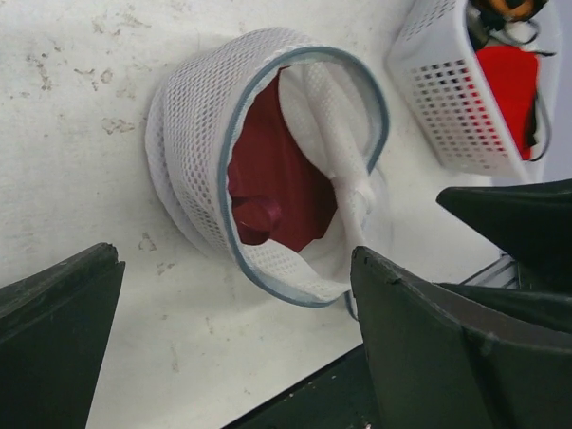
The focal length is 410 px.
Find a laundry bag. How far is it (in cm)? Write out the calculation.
Location: (328, 99)
Endpoints: (149, 169), (375, 165)
Size in pixels = √((375 − 149)² + (169 − 165)²) = 226 px
Actual size ≈ 15.9 cm
Depth = focal length × actual size ÷ size in pixels = 410 × 15.9 ÷ 226 = 28.8 cm
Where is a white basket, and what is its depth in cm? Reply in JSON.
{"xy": [432, 61], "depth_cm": 43.0}
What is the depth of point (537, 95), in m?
0.517
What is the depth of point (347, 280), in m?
0.264
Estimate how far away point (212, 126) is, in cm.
19.0
